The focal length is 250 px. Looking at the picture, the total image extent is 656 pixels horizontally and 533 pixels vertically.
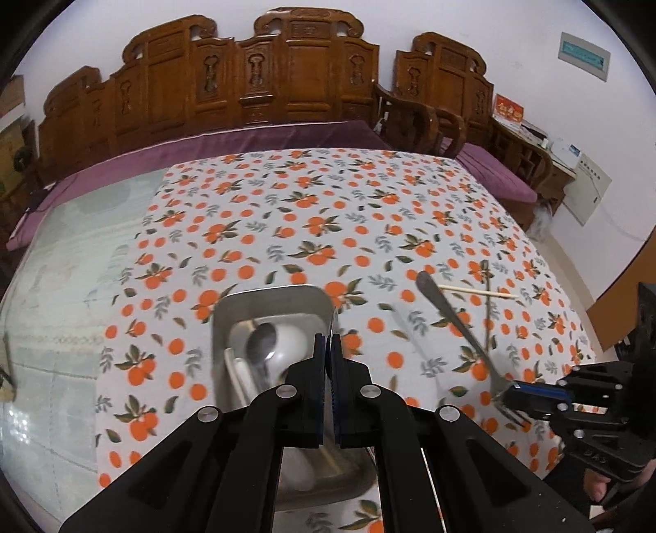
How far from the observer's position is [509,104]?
1033 millimetres

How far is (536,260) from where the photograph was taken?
42.0 cm

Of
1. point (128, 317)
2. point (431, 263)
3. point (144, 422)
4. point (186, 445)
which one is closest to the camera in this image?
point (186, 445)

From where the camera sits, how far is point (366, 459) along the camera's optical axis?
201mm

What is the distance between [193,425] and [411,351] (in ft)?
0.867

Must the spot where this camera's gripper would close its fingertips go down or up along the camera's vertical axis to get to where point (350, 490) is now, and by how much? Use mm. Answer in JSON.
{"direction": "down", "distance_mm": 169}

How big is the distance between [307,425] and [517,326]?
1.275ft

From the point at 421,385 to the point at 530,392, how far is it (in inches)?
5.63

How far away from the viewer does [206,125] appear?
37.12 inches

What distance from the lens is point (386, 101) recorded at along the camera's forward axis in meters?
0.918

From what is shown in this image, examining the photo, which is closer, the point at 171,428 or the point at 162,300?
the point at 171,428

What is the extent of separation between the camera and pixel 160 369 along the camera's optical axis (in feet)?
0.765

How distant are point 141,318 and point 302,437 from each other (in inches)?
12.33

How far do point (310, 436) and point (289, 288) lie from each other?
0.647ft

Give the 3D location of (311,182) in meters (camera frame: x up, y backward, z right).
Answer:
(0.196, -0.485, -0.032)

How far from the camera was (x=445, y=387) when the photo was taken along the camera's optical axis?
253 mm

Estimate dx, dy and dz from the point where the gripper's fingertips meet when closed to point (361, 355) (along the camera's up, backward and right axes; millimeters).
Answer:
(-51, -144, 38)

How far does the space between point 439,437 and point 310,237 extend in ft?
1.139

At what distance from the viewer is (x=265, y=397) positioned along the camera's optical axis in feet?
0.255

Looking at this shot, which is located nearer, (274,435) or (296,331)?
(274,435)

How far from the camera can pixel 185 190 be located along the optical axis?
0.448 meters

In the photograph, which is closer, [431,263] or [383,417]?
[383,417]

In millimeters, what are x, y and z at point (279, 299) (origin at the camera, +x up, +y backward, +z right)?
(-21, -268, -52)

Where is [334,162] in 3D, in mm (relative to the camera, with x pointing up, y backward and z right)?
(275, -551, 16)

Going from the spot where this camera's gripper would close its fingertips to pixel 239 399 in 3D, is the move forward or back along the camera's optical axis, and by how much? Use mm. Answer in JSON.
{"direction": "forward", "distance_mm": 93}

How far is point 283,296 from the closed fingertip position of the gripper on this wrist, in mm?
145

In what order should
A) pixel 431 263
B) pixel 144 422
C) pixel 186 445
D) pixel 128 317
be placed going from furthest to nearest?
pixel 431 263 → pixel 128 317 → pixel 144 422 → pixel 186 445
